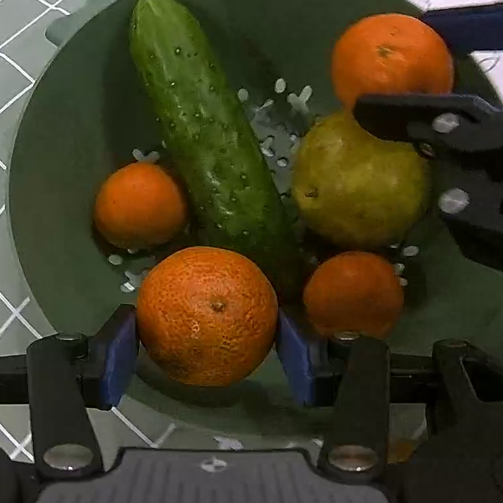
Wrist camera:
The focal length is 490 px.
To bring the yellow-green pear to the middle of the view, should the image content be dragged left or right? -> left
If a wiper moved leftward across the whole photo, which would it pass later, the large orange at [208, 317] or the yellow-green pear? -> the large orange
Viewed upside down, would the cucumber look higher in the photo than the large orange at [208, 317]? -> no
